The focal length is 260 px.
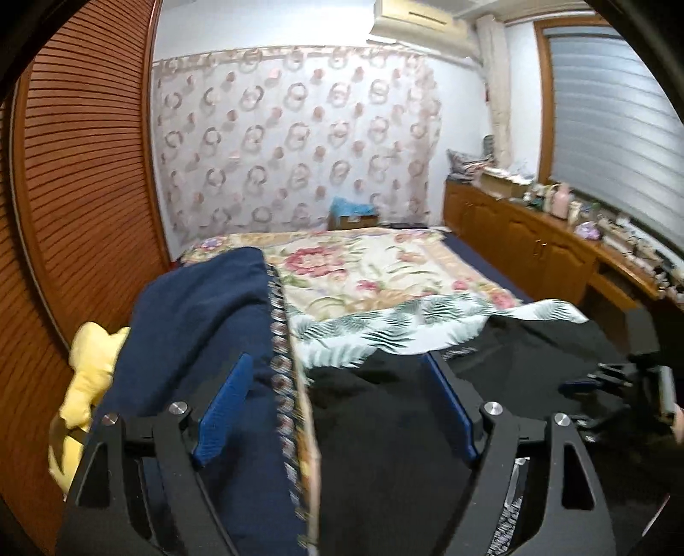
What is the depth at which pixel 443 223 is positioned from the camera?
2.249m

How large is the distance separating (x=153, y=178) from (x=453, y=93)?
2.324 m

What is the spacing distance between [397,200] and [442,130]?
0.779m

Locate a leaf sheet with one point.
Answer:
(384,329)

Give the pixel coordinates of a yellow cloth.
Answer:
[85,377]

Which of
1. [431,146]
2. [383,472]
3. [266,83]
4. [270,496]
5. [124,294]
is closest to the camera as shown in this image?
[270,496]

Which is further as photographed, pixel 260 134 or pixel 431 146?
pixel 431 146

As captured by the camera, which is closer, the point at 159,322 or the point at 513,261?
the point at 159,322

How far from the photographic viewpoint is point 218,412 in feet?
0.249

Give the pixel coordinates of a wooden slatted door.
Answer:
(81,171)

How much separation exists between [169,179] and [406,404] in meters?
2.140

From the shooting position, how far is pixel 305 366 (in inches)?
11.46

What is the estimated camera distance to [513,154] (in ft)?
5.320

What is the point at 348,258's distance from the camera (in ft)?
3.820

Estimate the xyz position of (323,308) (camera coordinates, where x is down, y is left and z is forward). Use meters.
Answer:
(0.067, 0.040, 0.834)

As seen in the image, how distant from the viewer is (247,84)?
4.589 ft

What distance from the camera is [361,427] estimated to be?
196 mm

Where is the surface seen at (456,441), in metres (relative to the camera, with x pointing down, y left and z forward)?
(0.050, -0.039, 0.068)

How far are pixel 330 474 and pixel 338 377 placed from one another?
0.099m

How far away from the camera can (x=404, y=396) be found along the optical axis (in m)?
0.242
